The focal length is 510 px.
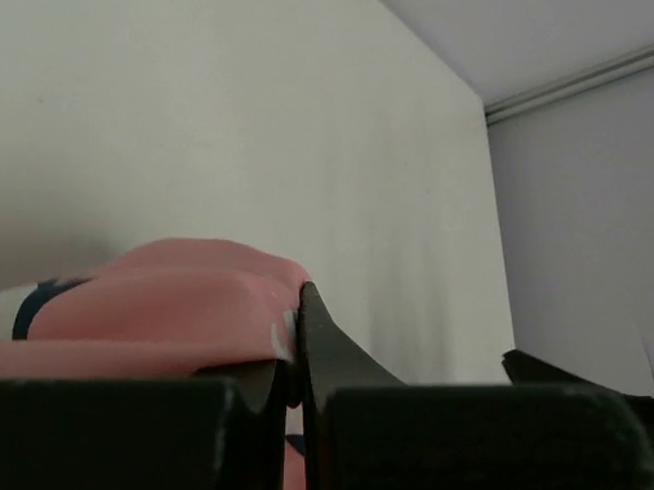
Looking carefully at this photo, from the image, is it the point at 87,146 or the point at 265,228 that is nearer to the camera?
the point at 87,146

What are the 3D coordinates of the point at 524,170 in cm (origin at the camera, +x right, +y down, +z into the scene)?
(33.9, -12.9, 88.6)

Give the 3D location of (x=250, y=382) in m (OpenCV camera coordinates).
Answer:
(-0.012, 0.022, 0.079)

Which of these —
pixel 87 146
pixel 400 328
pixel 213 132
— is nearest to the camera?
pixel 87 146

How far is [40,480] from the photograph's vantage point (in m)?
0.030

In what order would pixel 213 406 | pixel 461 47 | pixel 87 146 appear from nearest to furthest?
pixel 213 406 → pixel 87 146 → pixel 461 47

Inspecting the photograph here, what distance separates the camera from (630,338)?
2.416ft

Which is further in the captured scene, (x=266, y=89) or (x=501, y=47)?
(x=501, y=47)

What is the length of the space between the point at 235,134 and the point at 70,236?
0.165m

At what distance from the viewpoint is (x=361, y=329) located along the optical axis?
48.1 cm

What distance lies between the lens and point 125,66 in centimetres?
32.8

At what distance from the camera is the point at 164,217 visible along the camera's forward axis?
0.330 meters

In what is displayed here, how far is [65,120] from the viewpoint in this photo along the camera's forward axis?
28.7 centimetres

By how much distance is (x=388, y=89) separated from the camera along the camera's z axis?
62.3cm

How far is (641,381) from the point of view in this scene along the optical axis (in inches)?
28.27

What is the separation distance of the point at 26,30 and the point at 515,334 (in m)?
0.775

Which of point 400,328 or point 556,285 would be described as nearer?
point 400,328

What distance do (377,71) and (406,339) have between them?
31.8 centimetres

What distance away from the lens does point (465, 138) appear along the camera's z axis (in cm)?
78.6

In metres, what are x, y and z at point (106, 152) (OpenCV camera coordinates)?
(-0.138, -0.058, 0.305)

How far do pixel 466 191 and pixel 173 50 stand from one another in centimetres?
50.2

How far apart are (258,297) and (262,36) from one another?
1.260 ft

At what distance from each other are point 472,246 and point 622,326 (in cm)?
24.8
